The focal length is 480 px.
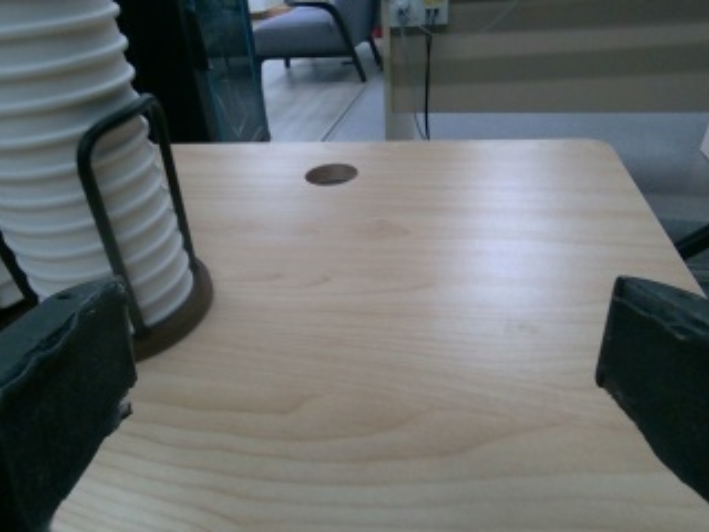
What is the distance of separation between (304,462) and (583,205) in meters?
0.288

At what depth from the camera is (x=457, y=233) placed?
0.349 meters

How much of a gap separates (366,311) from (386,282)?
0.030 metres

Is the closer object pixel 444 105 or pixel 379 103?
pixel 444 105

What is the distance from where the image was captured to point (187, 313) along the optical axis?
275mm

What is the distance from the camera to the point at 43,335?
66 mm

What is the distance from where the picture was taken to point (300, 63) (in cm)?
388.9

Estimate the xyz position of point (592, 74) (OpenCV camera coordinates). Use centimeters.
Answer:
(69.9, -56.5, 145.6)

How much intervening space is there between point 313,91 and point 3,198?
3.144 m

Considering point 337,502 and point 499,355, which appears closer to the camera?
point 337,502

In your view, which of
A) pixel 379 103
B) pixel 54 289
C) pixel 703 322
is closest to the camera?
pixel 703 322

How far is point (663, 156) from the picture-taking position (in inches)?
77.81

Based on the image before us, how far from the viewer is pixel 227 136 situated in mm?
1866

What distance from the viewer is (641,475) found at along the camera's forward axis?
7.63 inches

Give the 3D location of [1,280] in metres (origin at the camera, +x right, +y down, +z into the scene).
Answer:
(-0.213, 0.009, 0.275)

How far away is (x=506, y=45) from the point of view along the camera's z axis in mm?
1451

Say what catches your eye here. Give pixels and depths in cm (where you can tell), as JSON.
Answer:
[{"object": "wall socket", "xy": [417, 9]}, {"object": "office chair", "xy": [317, 27], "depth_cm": 307.5}]

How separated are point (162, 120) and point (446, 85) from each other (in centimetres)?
143.9
